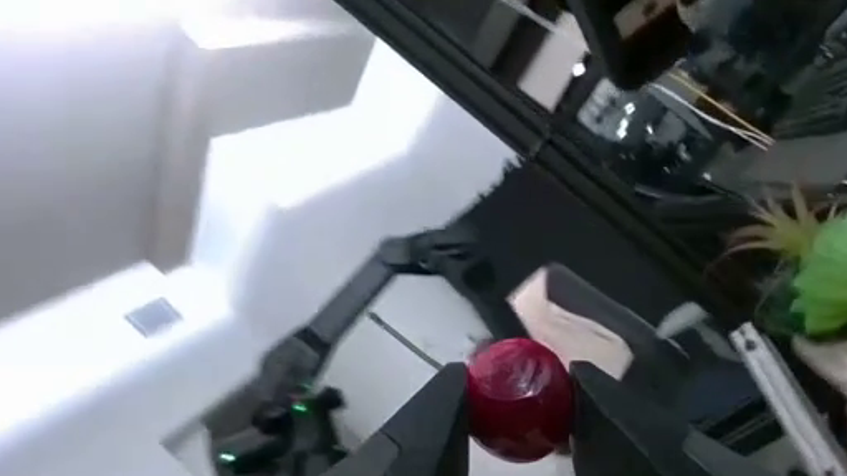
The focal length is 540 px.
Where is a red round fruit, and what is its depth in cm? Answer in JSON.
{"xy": [520, 389], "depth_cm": 9.9}
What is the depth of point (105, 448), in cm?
292.3
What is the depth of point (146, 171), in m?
2.845
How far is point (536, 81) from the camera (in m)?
3.340
